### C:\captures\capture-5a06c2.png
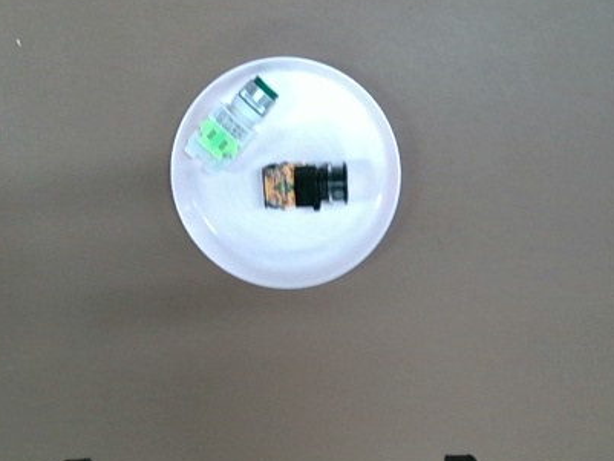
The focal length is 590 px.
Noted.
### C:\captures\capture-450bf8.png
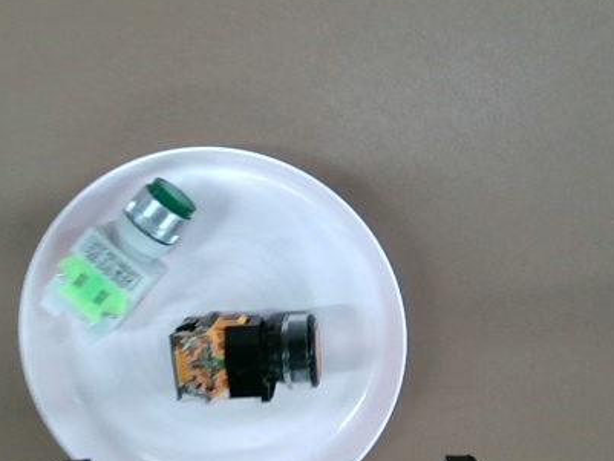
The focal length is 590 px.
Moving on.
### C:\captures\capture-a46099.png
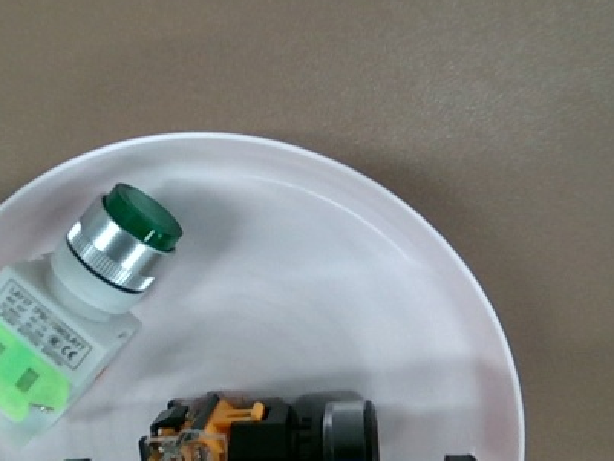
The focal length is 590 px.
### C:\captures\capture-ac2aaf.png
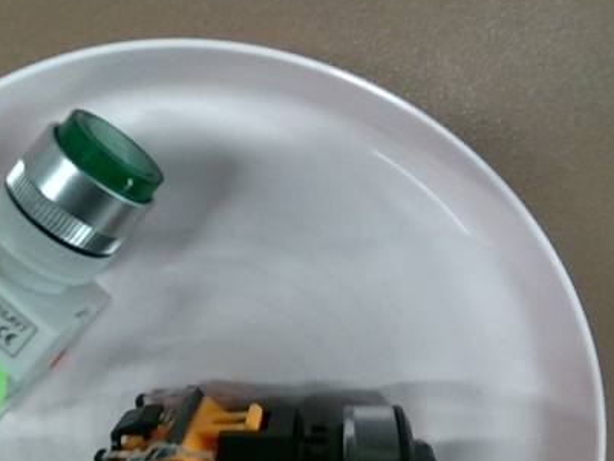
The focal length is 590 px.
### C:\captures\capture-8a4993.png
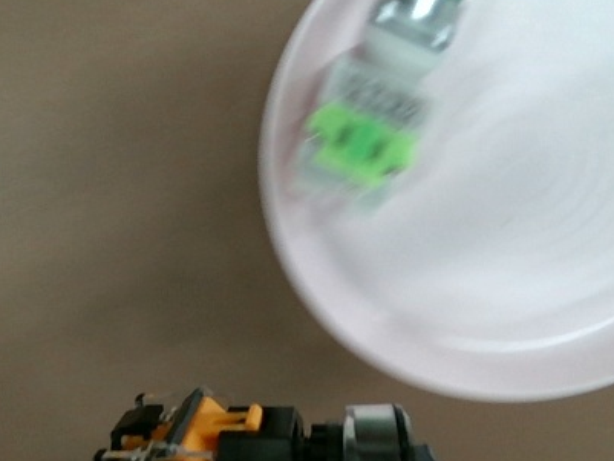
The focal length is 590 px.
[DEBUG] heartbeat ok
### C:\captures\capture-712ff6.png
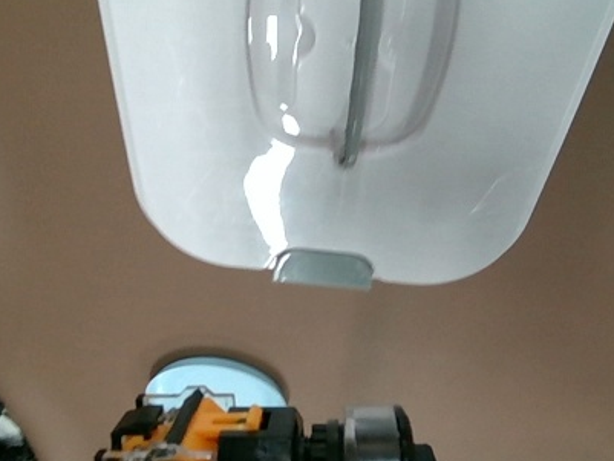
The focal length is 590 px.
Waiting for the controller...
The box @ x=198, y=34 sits 28.6 cm from the camera.
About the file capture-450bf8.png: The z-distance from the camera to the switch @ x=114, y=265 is 26.5 cm.
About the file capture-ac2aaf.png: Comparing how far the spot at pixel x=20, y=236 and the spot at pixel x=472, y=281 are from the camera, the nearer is the spot at pixel x=20, y=236.
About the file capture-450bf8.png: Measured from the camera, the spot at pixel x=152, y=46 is 28.1 cm away.
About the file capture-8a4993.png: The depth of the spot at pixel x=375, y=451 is 12.5 cm.
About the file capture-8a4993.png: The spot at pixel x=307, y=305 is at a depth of 25.0 cm.
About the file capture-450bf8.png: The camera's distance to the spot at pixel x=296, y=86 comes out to 28.2 cm.
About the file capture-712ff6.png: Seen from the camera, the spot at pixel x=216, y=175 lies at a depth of 34.1 cm.
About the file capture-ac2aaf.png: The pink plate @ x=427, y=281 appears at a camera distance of 14.1 cm.
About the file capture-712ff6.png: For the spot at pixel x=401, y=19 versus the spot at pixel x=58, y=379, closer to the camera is the spot at pixel x=401, y=19.
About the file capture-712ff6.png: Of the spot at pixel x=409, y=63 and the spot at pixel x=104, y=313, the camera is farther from the spot at pixel x=104, y=313.
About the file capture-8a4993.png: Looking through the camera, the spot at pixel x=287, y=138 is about 20.9 cm away.
